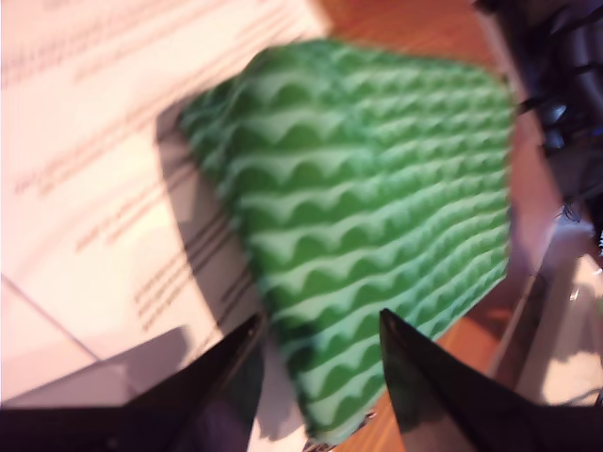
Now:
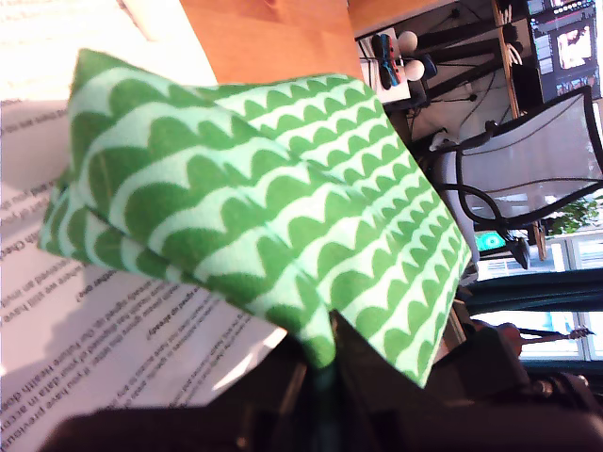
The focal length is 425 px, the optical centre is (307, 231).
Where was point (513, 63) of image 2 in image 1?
out of view
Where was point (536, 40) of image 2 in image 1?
out of view
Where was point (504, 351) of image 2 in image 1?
moved
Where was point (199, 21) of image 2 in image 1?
out of view
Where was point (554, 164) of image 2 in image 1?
out of view
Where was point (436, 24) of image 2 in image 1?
out of view
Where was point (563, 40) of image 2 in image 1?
out of view
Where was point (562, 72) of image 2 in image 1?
out of view
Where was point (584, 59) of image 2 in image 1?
out of view
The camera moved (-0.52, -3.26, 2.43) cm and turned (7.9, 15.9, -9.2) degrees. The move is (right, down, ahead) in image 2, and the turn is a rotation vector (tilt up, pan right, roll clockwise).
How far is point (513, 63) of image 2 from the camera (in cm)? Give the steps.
In image 1: out of view, so can't triangulate
Depth by eye ≈ 261.6 cm
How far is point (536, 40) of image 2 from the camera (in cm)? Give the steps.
In image 1: out of view, so can't triangulate
Depth by eye ≈ 260.9 cm
